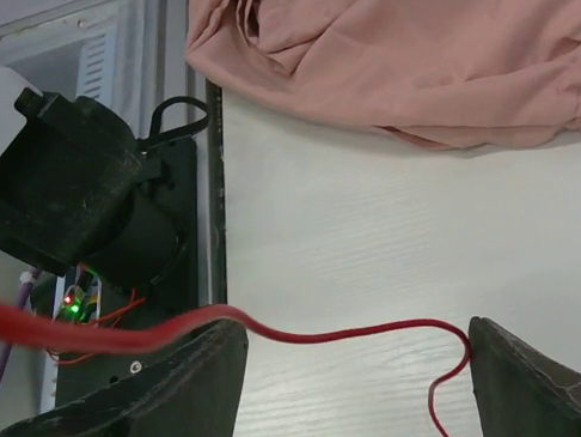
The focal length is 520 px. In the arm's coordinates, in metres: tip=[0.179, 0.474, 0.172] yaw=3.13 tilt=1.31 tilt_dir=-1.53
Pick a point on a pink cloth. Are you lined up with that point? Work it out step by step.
Pink cloth: at (448, 62)
Where the gripper would land if lowered straight down: (414, 412)
Gap right in the image ≈ 0.037 m
Gap up in the image ≈ 0.215 m
Image right, in the arm's axes = (cos(yaw), sin(yaw)) = (cos(3.13), sin(3.13)) = (-1.000, 0.012)
Image up, in the arm's axes = (-sin(yaw), cos(yaw)) = (-0.012, -1.000)
Move = gap right × image right + gap up × image up = 0.037 × (-1.000, 0.012) + 0.215 × (-0.012, -1.000) = (-0.040, -0.215) m
Goal = tip + move = (0.179, 0.474) + (-0.040, -0.215) = (0.139, 0.259) m
Length of the move = √((-0.040)² + (-0.215)²) = 0.219 m
Lined up (within 0.02 m)? 0.219 ≥ 0.02, so no
